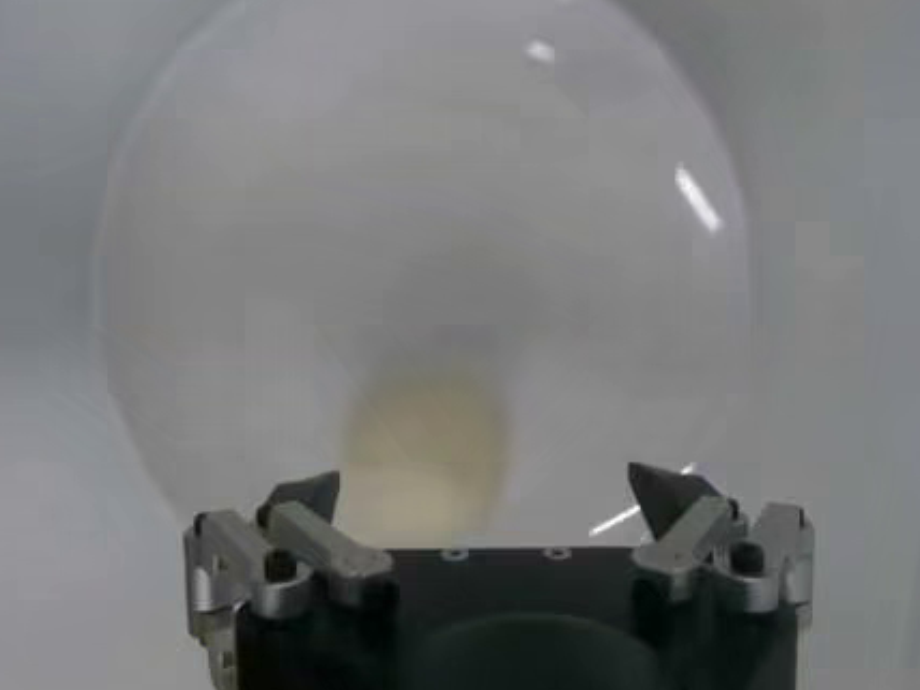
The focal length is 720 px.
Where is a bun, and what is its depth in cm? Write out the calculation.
Position in the image: (424, 450)
Edges: (342, 460), (508, 460)
Apparent span = 508 - 342 = 166 px
True span ≈ 8.5 cm
Depth = focal length * true span / apparent span = 720 * 8.5 / 166 = 36.9 cm
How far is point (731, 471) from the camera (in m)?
0.419
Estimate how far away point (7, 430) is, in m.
0.309
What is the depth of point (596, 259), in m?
0.378
